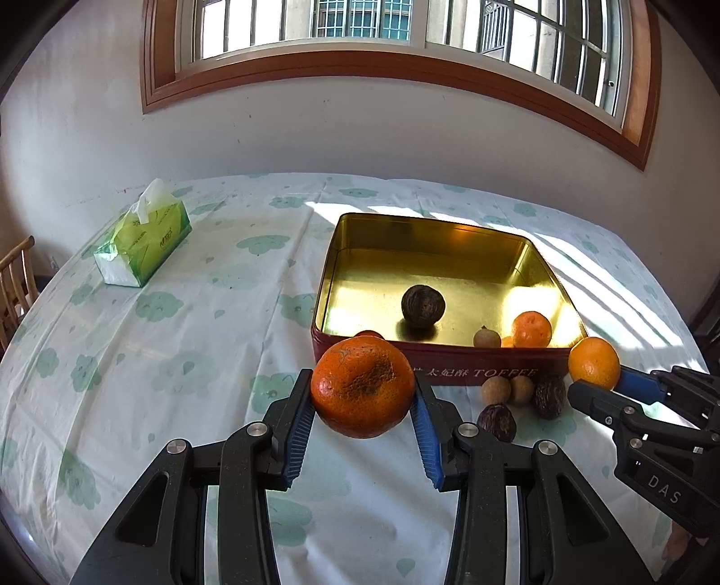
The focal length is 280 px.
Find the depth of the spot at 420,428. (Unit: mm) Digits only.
94

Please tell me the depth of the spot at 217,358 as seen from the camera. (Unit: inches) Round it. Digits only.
8

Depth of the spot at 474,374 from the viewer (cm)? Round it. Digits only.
19

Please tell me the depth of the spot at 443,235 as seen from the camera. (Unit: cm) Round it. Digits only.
31

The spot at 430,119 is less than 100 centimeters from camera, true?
Yes.

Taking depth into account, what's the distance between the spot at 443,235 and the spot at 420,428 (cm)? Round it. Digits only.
26

